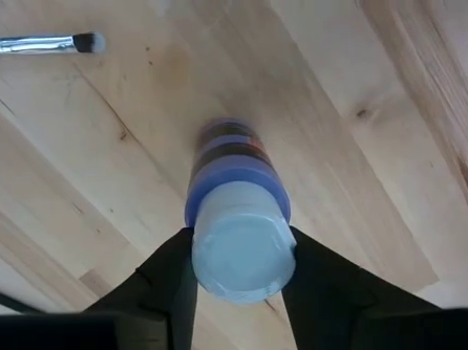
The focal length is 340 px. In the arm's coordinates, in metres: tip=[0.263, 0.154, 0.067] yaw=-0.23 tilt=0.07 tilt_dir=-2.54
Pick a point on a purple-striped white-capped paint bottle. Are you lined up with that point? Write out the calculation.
Purple-striped white-capped paint bottle: at (235, 214)
Going straight down, the gripper lands at: (245, 244)
Offset right in the picture ≈ -0.004 m
Offset up in the picture ≈ 0.020 m
Picture right, in the arm's axes = (cos(yaw), sin(yaw)) = (cos(-0.23), sin(-0.23)) = (0.974, -0.228)
Picture up, in the arm's axes = (-sin(yaw), cos(yaw)) = (0.228, 0.974)
Move = offset right × picture right + offset up × picture up = -0.004 × (0.974, -0.228) + 0.020 × (0.228, 0.974) = (0.001, 0.020) m
Target = tip + move = (0.263, 0.154) + (0.001, 0.020) = (0.264, 0.174) m
Length of the move = √(0.001² + 0.020²) = 0.02002 m
Lined up (within 0.02 m)? 0.02002 ≥ 0.02, so no
